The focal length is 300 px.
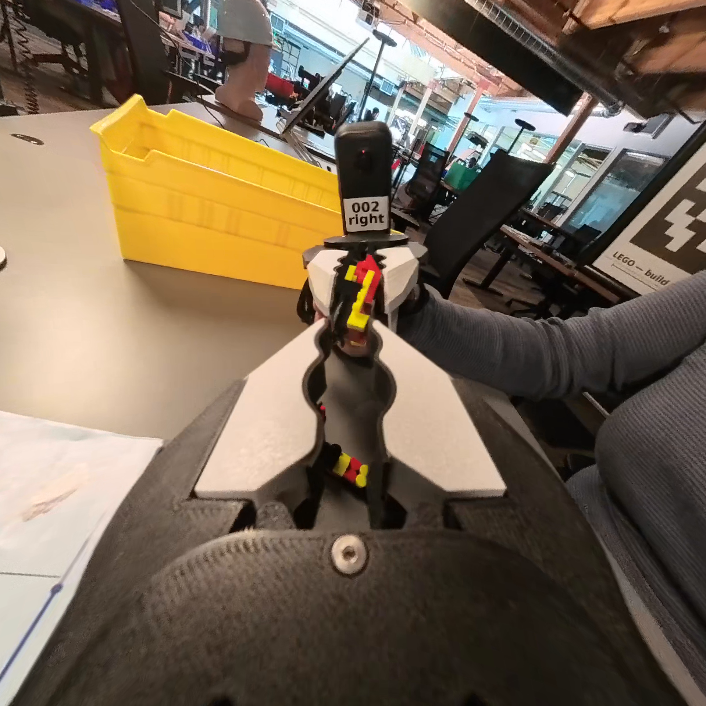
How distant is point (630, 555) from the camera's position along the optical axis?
9.64 inches

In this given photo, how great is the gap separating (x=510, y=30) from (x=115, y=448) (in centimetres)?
677.1

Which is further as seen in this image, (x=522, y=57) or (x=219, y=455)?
(x=522, y=57)

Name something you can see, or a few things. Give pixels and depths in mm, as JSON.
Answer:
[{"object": "grey cap", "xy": [247, 25], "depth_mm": 1177}, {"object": "grey ribbed sleeve", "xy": [535, 343], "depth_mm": 351}]

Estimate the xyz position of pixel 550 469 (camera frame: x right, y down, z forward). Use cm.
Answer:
(4.6, 2.7, 6.9)

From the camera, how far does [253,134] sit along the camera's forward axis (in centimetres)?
115.5

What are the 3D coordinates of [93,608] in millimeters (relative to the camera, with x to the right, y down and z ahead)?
(-41, 41, 47)

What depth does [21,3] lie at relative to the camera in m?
2.567

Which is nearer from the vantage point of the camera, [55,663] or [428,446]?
[55,663]

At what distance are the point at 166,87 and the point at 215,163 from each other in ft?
6.449

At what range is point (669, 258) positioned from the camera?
22.69 inches

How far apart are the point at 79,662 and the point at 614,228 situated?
900 millimetres

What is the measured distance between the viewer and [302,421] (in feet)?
0.263

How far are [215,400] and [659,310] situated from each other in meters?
0.415

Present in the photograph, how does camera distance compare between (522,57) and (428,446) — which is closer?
(428,446)

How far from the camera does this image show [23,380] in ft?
0.546

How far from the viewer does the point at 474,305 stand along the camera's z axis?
9.372ft

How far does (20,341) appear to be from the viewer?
18.2 cm
